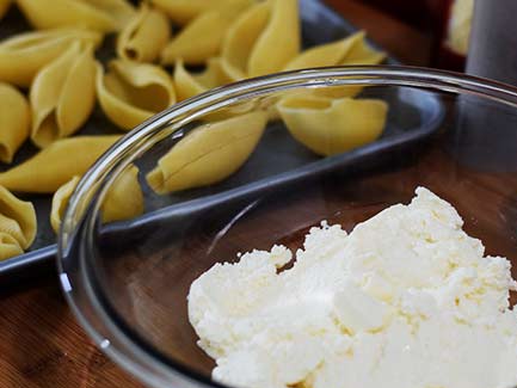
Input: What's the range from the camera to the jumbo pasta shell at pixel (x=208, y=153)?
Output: 63.0 centimetres
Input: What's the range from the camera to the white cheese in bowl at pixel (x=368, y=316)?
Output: 53.5 centimetres
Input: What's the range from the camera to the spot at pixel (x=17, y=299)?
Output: 63.0 centimetres
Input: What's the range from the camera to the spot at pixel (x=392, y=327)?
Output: 53.5 centimetres
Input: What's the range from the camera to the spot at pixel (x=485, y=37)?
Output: 69.7 centimetres
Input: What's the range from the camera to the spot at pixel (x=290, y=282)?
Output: 57.6 centimetres
